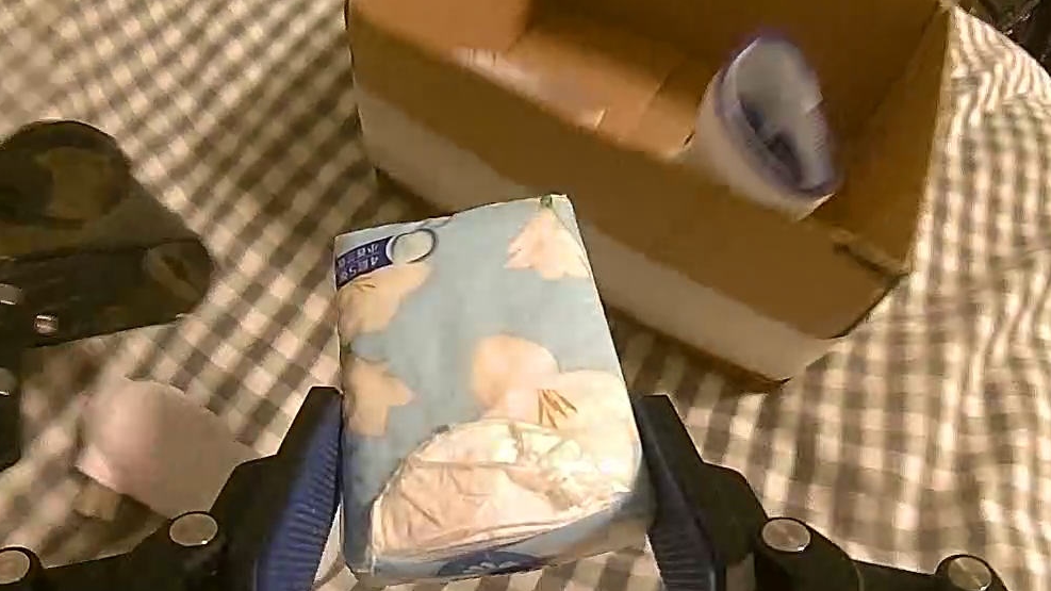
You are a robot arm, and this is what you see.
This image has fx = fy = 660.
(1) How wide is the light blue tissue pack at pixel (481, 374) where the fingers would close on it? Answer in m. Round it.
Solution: 0.05 m
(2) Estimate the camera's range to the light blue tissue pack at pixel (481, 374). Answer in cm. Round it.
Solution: 10 cm
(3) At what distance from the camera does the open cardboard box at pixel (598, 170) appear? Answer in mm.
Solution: 205 mm
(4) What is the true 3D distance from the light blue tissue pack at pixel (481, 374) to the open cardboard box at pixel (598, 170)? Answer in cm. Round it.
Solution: 11 cm
